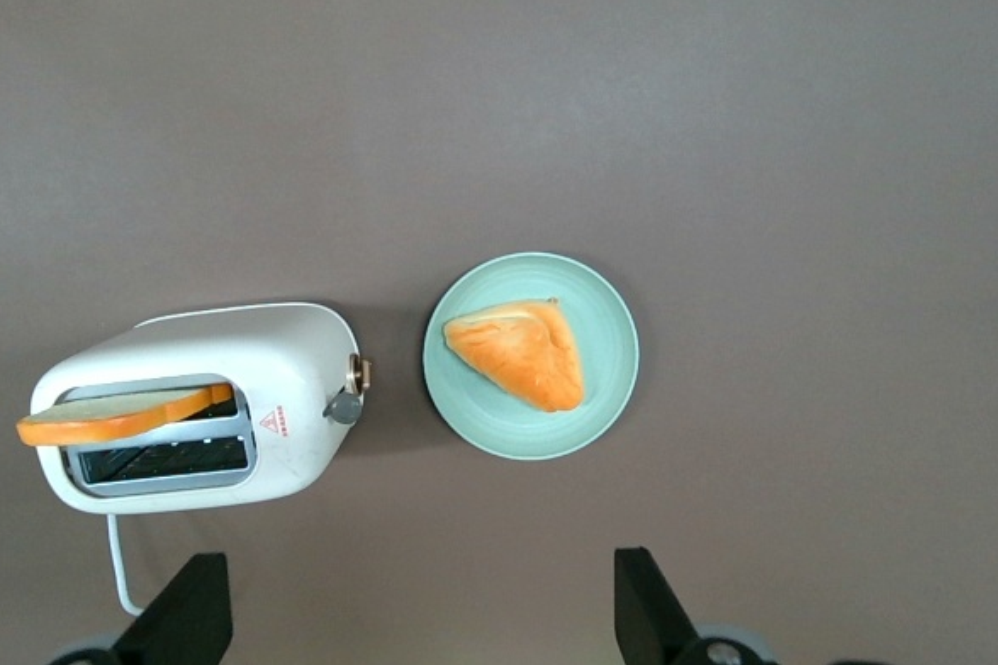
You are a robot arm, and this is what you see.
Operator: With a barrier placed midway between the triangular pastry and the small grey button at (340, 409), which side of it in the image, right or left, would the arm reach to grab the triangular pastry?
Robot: right
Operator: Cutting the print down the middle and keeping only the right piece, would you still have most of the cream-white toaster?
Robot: no
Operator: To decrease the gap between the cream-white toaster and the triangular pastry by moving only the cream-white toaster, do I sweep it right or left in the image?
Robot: right
